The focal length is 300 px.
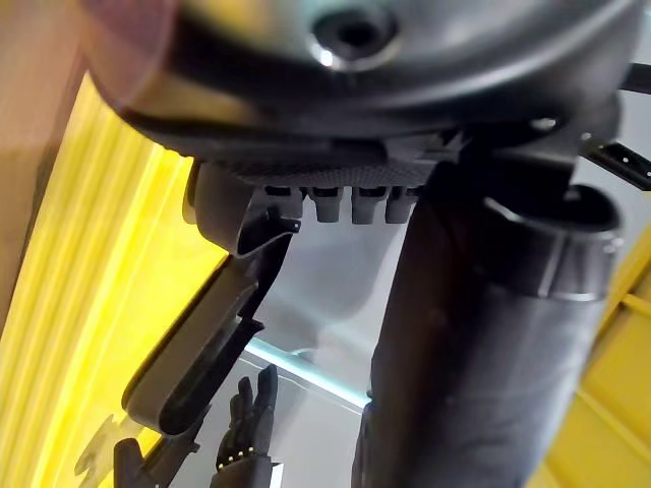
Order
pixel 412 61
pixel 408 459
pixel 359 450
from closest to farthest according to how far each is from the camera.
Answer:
pixel 412 61, pixel 408 459, pixel 359 450

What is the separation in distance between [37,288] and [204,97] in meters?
0.183

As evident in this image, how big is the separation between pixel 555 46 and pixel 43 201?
20.4 cm

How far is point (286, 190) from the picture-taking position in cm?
9.8

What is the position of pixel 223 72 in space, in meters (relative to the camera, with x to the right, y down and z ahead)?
(-0.017, -0.027, 0.042)

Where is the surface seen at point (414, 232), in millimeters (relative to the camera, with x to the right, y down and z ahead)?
(14, -5, 57)

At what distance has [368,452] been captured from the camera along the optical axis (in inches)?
2.99

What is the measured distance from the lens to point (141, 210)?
158 millimetres

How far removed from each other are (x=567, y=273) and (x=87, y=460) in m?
0.337

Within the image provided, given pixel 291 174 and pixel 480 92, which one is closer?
pixel 480 92

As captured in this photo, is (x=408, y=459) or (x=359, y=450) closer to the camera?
(x=408, y=459)

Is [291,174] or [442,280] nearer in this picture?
[442,280]

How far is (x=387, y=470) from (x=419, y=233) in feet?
0.182

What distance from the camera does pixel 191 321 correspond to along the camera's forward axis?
0.307 meters

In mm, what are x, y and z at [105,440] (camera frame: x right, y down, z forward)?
(-198, 150, 252)

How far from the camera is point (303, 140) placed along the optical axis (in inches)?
2.06

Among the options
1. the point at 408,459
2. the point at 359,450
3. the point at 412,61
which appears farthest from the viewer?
the point at 359,450

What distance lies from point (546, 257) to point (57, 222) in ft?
0.655

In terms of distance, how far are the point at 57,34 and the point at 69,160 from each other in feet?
0.180

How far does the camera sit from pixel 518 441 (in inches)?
2.07

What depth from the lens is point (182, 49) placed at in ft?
0.137

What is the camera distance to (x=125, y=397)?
9.90 inches

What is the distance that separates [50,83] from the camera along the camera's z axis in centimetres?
13.3
